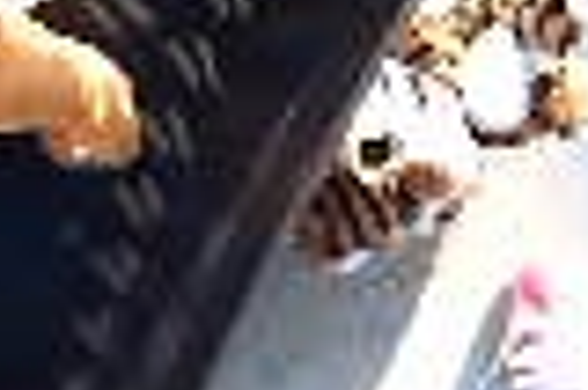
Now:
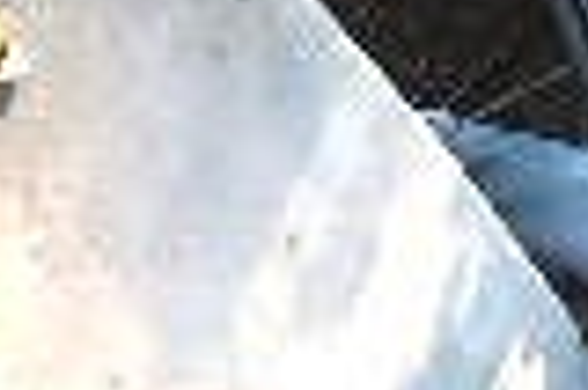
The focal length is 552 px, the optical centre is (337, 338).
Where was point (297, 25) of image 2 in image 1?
out of view
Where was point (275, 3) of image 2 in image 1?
out of view
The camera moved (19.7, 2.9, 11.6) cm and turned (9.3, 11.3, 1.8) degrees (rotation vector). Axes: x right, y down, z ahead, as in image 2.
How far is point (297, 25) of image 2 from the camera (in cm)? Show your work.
Same point in image 1: out of view, so can't triangulate
Depth: about 31.0 cm
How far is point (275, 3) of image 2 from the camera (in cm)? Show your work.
Same point in image 1: out of view, so can't triangulate
Depth: about 29.8 cm
